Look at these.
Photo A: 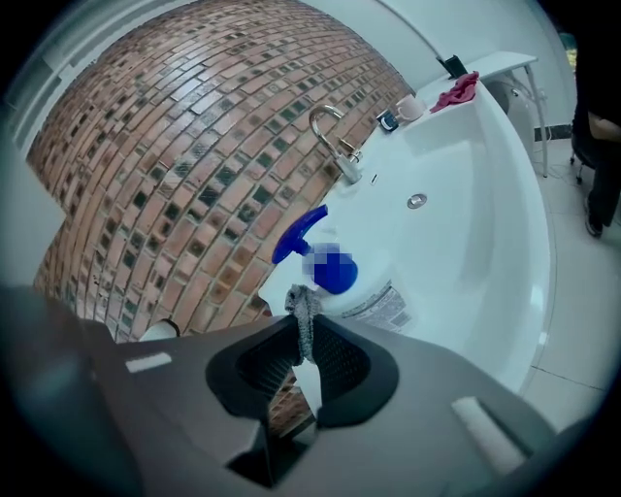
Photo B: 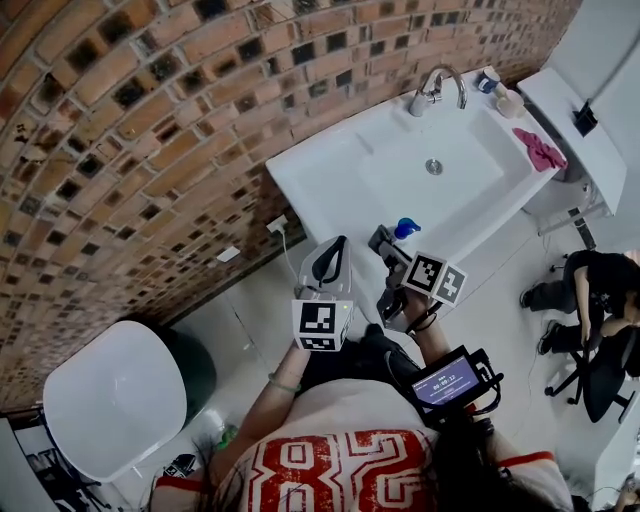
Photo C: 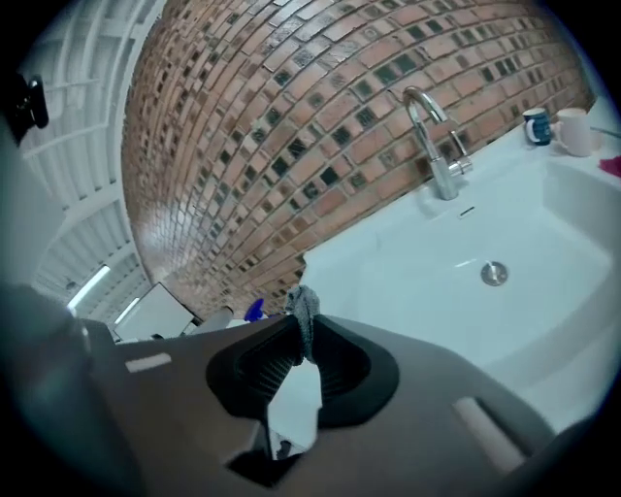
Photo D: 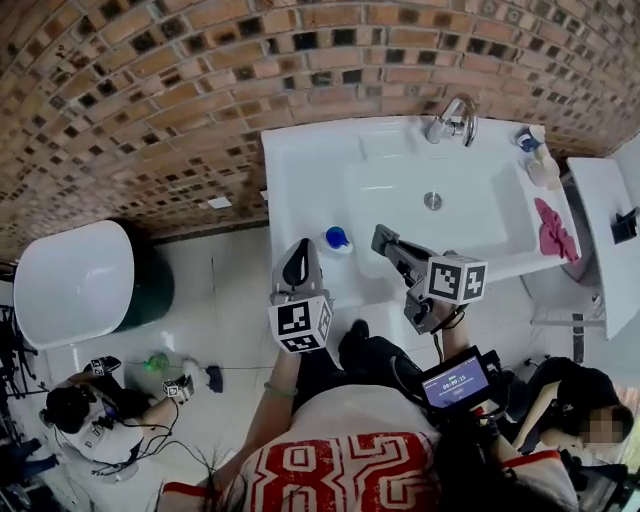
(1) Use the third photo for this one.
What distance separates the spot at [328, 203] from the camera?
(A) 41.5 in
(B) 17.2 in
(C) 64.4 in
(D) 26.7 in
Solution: (B)
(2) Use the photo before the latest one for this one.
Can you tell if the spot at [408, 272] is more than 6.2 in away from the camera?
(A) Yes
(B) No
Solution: (A)
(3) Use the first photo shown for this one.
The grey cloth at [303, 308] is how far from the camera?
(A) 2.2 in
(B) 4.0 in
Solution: (B)
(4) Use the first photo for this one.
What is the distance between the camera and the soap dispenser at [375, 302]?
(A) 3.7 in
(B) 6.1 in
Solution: (A)
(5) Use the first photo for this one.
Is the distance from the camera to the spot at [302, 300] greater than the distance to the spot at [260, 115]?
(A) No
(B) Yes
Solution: (A)
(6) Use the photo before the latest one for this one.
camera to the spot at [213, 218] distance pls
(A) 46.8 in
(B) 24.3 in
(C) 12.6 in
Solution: (B)
